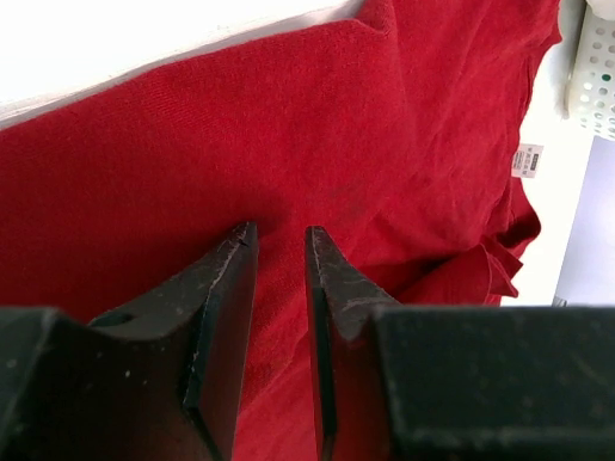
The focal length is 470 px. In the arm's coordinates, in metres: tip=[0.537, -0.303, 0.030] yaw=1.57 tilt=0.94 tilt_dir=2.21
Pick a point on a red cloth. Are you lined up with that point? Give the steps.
Red cloth: pixel (368, 127)
Spot straight below the gripper: (274, 233)
Offset right in the picture ≈ 0.042 m
Offset up in the picture ≈ 0.028 m
Picture right, in the arm's axes = (cos(yaw), sin(yaw)) = (cos(1.57), sin(1.57)) = (0.001, 1.000)
Picture up, in the arm's axes = (-sin(yaw), cos(yaw)) = (-1.000, 0.001)
Move = offset right · picture right + offset up · picture up = 0.042 · (0.001, 1.000) + 0.028 · (-1.000, 0.001) = (-0.028, 0.042) m
Goal = tip + move = (0.537, -0.303) + (-0.028, 0.042) = (0.509, -0.261) m
Length of the move = √((-0.028)² + 0.042²) = 0.050 m
Lined up (within 0.02 m)? 0.050 ≥ 0.02, so no
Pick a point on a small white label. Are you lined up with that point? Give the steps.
Small white label: pixel (527, 157)
Spot straight below the gripper: (274, 233)
Offset right in the picture ≈ 0.270 m
Offset up in the picture ≈ -0.043 m, ignoring height (the point only appears above the landing spot because of the viewpoint)
Picture right, in the arm's axes = (cos(yaw), sin(yaw)) = (cos(1.57), sin(1.57)) = (0.001, 1.000)
Picture up, in the arm's axes = (-sin(yaw), cos(yaw)) = (-1.000, 0.001)
Move = offset right · picture right + offset up · picture up = 0.270 · (0.001, 1.000) + (-0.043) · (-1.000, 0.001) = (0.043, 0.270) m
Goal = tip + move = (0.537, -0.303) + (0.043, 0.270) = (0.580, -0.033) m
Length of the move = √(0.043² + 0.270²) = 0.273 m
Lined up (within 0.02 m)? 0.273 ≥ 0.02, so no
